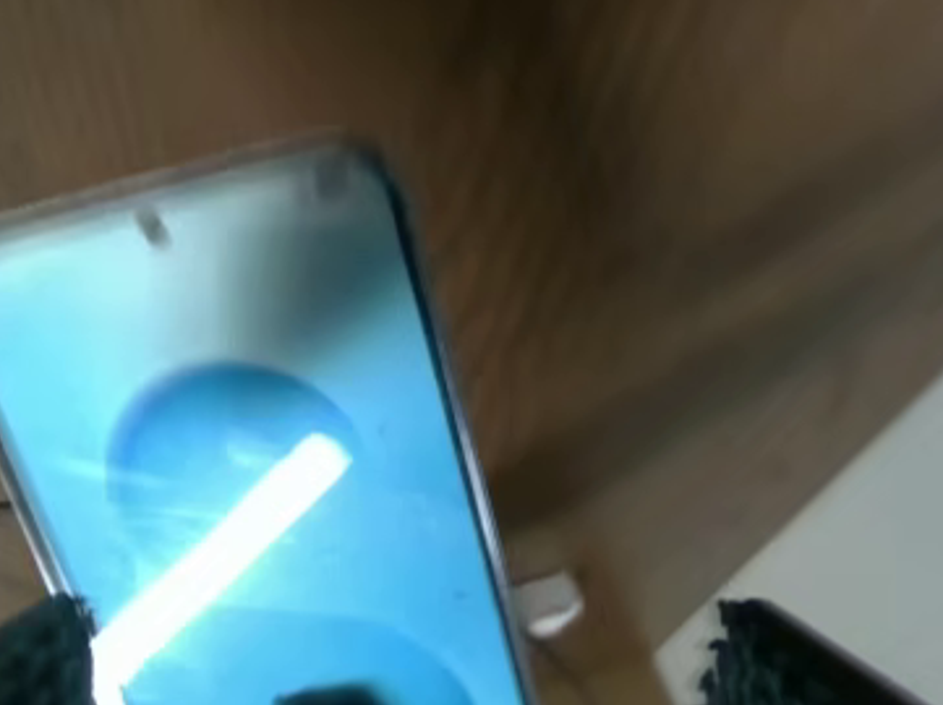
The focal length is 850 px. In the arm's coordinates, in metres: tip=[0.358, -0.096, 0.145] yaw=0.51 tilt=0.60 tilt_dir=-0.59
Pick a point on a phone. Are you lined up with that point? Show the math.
Phone: at (189, 327)
Spot straight below the gripper: (306, 351)
Error right in the picture: about -0.015 m
Error up in the picture: about 0.002 m
Picture right, in the arm's axes = (cos(yaw), sin(yaw)) = (cos(0.51), sin(0.51)) = (0.873, 0.488)
Picture up, in the arm's axes = (-sin(yaw), cos(yaw)) = (-0.488, 0.873)
Move = error right * picture right + error up * picture up = -0.015 * (0.873, 0.488) + 0.002 * (-0.488, 0.873) = (-0.014, -0.006) m
New position = tip + move = (0.358, -0.096) + (-0.014, -0.006) = (0.344, -0.102) m
Length of the move = sqrt((-0.014)^2 + (-0.006)^2) = 0.015 m
Lined up (within 0.02 m)? 0.015 < 0.02, so yes
